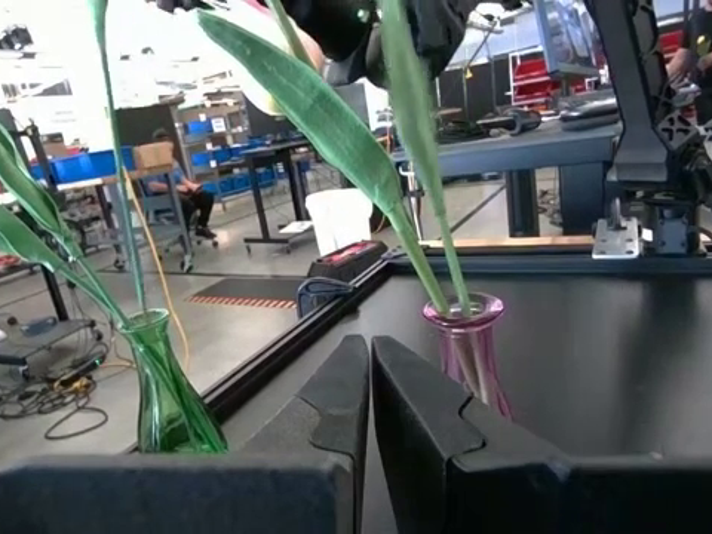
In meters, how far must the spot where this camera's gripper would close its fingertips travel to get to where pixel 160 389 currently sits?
0.26

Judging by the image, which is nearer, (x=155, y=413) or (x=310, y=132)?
(x=310, y=132)

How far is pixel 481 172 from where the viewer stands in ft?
3.34

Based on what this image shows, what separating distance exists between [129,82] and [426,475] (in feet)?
19.01

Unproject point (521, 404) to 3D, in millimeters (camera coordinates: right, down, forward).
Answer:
(128, 107, 380)

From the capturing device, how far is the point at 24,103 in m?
4.92

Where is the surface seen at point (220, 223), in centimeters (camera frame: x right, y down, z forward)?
(-159.9, -51.3, 556.0)

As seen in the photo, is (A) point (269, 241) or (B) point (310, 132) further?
(A) point (269, 241)

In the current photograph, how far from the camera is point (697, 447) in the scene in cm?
31.1

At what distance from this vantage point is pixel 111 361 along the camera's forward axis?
2649 mm

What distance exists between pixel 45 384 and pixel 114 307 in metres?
2.69

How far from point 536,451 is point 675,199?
2.013 feet

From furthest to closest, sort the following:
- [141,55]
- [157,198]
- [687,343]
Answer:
[141,55], [157,198], [687,343]

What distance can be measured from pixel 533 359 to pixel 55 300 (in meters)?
3.36

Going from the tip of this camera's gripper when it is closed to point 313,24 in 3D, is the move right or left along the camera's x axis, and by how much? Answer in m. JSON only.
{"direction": "left", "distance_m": 0.034}

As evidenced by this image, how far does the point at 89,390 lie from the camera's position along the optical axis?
234.5cm

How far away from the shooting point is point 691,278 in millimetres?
553

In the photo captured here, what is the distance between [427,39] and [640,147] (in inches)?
12.56

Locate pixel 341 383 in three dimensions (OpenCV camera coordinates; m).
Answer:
(-0.002, 0.019, 0.079)

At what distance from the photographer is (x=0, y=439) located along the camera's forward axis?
6.681 ft

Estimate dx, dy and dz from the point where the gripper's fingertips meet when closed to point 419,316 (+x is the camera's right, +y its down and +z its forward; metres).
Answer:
(0.070, 0.038, 0.461)

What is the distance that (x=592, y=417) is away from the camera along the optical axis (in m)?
0.35

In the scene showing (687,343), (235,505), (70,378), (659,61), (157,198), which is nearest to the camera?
(235,505)

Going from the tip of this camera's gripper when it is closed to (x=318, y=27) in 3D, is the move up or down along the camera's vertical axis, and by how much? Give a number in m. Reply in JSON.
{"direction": "up", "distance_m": 0.190}

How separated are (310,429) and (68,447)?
7.569ft

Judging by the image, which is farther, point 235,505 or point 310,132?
point 310,132

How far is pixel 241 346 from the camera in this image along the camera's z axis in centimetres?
251.4
